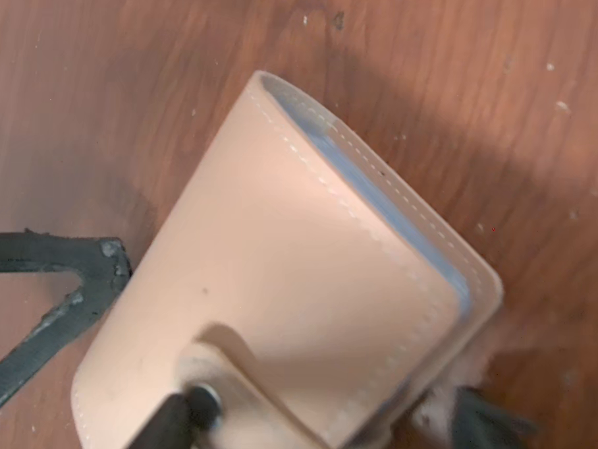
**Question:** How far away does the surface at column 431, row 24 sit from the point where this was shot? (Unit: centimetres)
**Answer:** 10.1 centimetres

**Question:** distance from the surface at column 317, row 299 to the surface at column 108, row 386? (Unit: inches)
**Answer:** 2.7 inches

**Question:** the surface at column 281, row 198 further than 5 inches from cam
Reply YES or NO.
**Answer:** NO

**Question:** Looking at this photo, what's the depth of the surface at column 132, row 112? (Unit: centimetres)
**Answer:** 17.4 centimetres

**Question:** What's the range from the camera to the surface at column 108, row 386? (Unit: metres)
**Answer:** 0.124 metres

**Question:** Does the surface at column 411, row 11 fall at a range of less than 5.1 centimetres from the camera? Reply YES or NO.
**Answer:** NO

